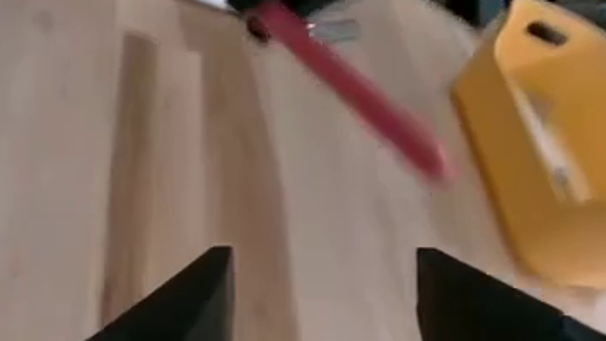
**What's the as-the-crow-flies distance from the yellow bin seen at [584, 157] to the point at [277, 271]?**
About 32.2 cm.

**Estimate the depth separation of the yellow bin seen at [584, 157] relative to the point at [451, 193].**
About 9.6 cm.

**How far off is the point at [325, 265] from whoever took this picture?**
About 27.3 cm.

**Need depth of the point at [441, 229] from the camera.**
About 33.8 cm.

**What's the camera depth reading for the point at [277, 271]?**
About 25.6 cm.

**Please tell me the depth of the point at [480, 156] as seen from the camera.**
About 40.0 cm.

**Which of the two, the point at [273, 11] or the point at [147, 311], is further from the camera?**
The point at [273, 11].

